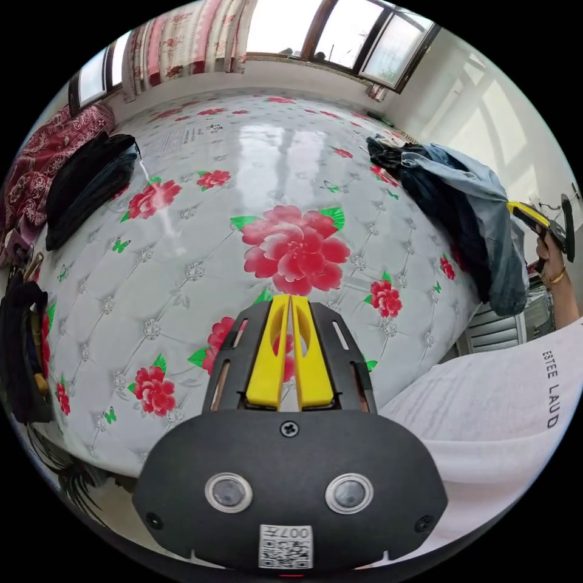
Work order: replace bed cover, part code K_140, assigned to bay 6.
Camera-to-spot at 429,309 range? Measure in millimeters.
Roughly 460 mm.
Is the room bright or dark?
Bright, with daylight
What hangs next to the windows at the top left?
A patterned curtain
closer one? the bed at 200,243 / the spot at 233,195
That would be the bed at 200,243.
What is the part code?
The part code is K_140.
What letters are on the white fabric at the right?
ESTEE LAUD
